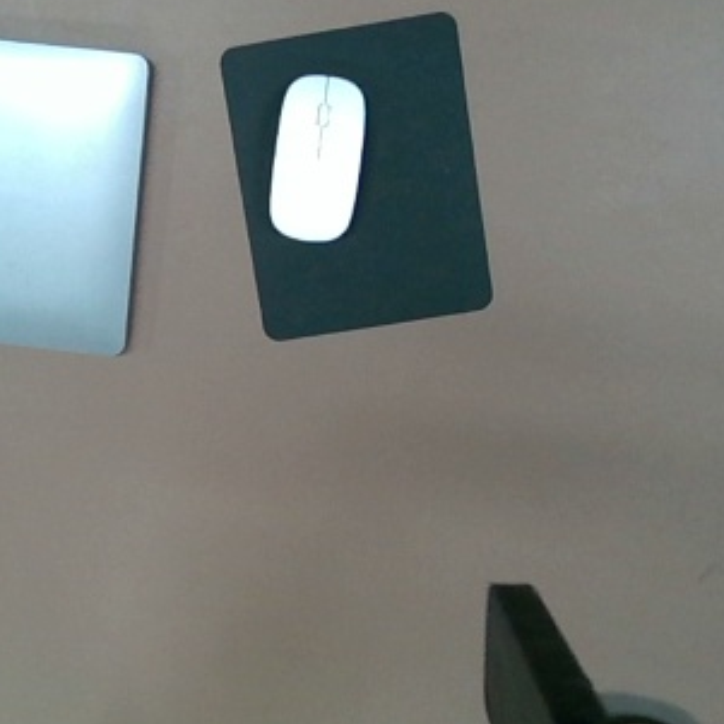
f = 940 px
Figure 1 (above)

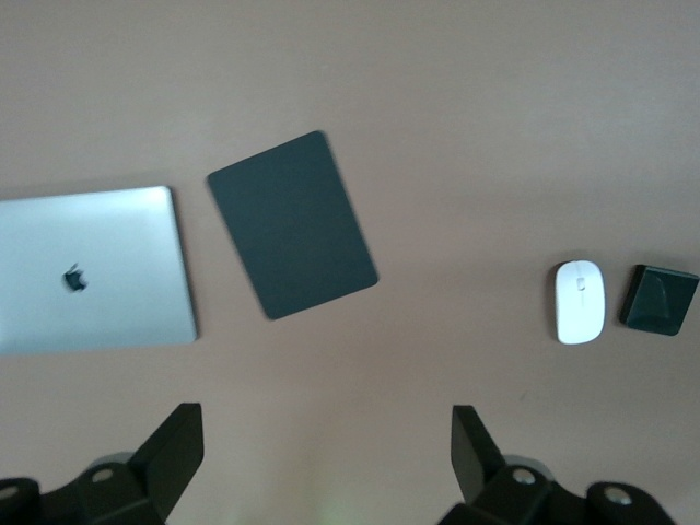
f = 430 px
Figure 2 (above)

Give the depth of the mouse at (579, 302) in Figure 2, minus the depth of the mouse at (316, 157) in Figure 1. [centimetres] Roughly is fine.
-10
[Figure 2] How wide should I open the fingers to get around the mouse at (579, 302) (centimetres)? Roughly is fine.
6
